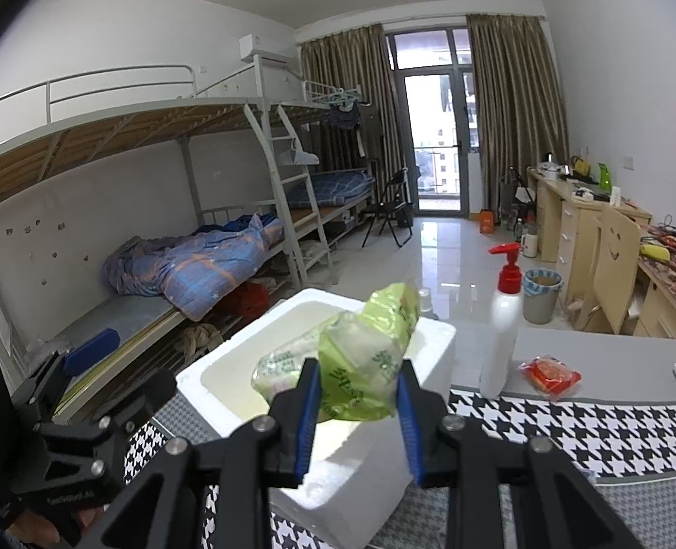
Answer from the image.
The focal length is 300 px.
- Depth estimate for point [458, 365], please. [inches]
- approx. 15.5in
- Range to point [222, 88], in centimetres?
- approx. 248.6cm
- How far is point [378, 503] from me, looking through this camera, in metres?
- approx. 0.174m
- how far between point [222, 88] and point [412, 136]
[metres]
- approx. 2.396m
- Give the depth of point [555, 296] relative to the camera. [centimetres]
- approx. 137.3cm
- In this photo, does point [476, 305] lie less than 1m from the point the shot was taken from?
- nope
